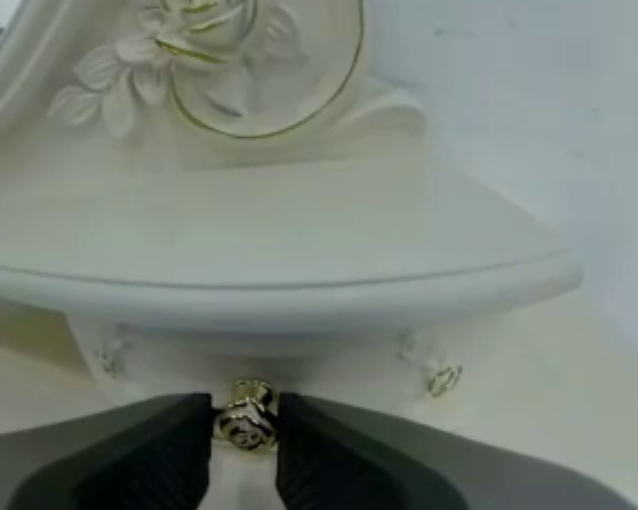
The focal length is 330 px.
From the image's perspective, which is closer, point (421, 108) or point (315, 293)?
point (315, 293)

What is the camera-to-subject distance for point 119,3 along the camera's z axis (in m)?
0.150

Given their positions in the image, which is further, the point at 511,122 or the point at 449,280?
the point at 511,122

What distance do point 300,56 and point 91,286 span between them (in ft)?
0.520

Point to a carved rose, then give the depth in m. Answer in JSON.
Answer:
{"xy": [199, 7], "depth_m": 0.147}

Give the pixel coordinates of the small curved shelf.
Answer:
(203, 264)

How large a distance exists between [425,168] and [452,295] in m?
0.132

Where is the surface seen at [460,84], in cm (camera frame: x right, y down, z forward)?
(8.8, -10.1, 18.6)

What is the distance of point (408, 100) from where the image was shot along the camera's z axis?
0.185 meters

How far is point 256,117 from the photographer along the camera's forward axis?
0.184m

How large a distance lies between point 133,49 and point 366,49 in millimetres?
141

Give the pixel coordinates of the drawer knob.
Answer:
(245, 418)

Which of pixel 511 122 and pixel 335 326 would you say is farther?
pixel 511 122

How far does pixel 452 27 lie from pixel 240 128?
0.140m

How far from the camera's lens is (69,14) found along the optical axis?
0.465ft

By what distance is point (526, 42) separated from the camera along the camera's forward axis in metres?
0.175

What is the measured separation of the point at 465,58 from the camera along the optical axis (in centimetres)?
17.9

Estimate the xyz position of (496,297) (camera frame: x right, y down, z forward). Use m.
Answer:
(0.048, 0.011, 0.087)

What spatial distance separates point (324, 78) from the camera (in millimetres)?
174

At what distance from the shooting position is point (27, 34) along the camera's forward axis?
14.0 cm
